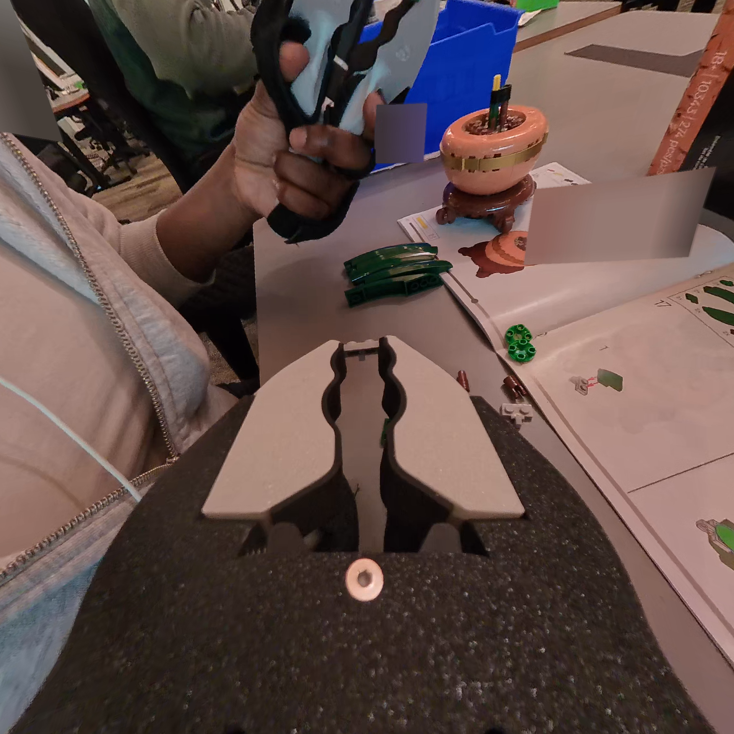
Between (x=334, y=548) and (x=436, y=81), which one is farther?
(x=436, y=81)

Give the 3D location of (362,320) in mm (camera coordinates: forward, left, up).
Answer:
(254, 3, 38)

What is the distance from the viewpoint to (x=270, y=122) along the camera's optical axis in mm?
195

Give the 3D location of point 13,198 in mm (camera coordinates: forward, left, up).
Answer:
(161, 184, 88)

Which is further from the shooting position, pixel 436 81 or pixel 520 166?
pixel 436 81

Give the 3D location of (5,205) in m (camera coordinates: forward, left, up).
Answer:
(0.154, 0.181, 0.081)

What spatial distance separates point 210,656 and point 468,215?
1.044 ft

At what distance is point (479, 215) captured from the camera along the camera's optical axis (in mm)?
272

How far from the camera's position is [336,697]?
38mm

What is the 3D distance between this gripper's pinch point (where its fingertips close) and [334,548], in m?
0.107

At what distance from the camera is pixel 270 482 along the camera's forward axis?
0.225 ft

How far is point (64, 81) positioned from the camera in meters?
3.096

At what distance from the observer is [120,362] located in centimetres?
19.1

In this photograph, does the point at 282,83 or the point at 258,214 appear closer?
the point at 282,83

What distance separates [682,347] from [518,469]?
0.188 metres

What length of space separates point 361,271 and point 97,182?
4401 mm

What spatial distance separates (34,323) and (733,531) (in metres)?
0.338

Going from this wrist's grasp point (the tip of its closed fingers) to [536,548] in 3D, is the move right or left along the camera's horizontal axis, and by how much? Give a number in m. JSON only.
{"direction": "right", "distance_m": 0.033}

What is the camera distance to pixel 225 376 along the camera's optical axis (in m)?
1.261

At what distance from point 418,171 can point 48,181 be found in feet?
1.154

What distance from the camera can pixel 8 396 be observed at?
13.7 centimetres

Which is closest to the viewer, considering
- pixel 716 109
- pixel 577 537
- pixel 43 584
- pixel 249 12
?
pixel 577 537

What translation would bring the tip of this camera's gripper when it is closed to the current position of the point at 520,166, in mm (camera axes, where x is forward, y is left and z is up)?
(96, -121, 146)

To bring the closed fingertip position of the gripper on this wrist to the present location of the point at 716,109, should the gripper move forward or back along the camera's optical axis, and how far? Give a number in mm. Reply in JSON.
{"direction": "forward", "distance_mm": 71}

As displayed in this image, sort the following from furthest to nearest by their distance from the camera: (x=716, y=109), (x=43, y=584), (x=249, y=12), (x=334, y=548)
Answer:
(x=249, y=12)
(x=716, y=109)
(x=334, y=548)
(x=43, y=584)

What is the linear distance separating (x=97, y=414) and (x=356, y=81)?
0.235 m

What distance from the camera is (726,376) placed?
16.6 cm
